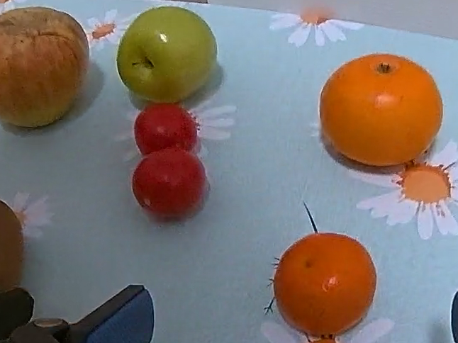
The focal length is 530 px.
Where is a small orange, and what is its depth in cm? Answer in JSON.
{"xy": [325, 283], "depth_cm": 17.0}
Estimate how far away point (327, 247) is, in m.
0.18
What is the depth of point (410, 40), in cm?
33.1
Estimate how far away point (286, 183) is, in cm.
24.9
